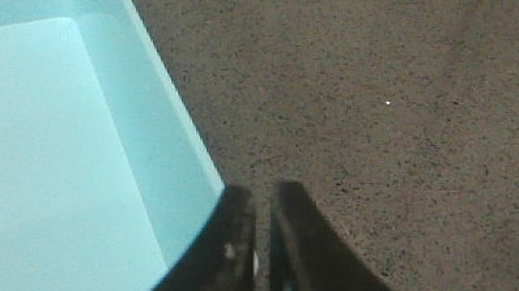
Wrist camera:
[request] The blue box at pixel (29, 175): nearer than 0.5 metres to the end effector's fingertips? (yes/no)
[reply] yes
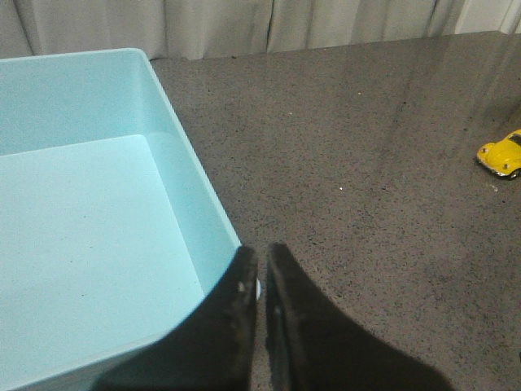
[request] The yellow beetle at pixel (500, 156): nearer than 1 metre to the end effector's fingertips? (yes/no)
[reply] yes
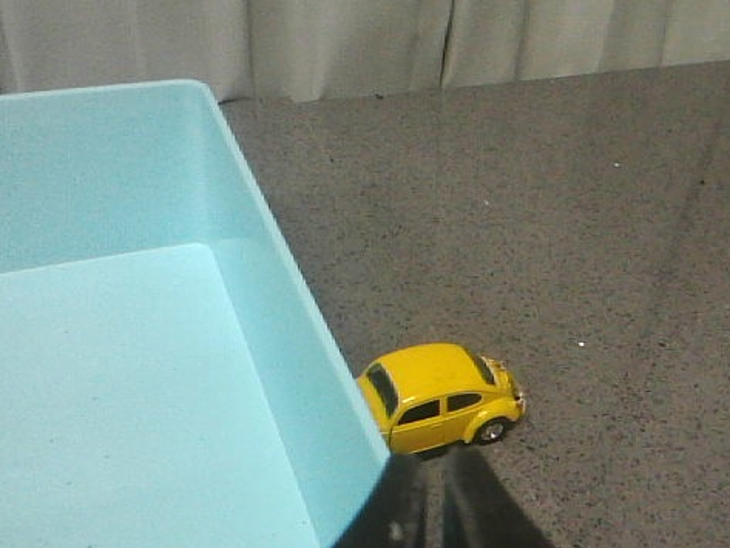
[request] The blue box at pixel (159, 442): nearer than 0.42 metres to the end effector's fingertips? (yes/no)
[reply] yes
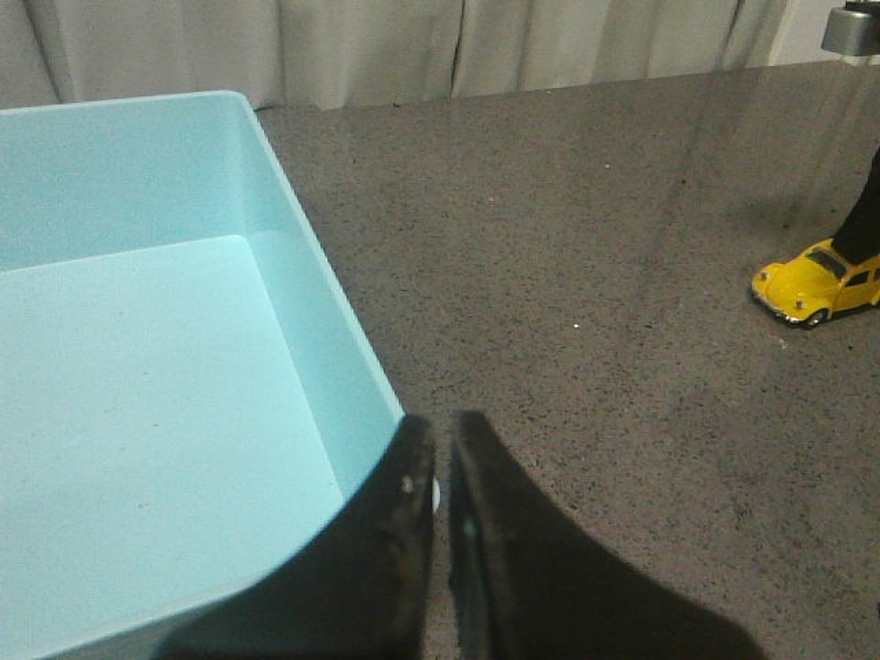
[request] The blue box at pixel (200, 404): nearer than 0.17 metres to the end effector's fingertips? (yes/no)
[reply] no
